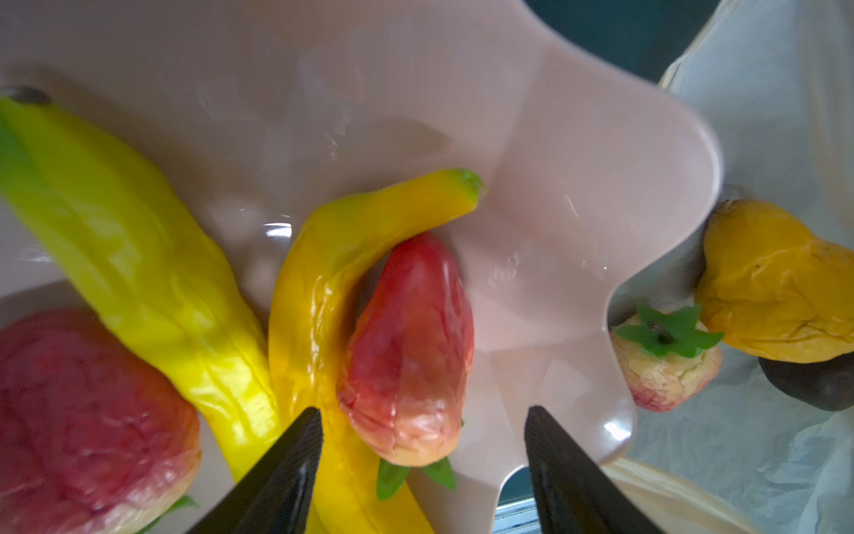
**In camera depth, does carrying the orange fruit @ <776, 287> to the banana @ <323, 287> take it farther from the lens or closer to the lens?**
Closer.

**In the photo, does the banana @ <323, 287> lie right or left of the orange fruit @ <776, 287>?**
Left.

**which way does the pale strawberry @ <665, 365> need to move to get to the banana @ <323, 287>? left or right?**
Left.

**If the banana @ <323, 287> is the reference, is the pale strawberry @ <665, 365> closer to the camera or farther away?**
Farther.

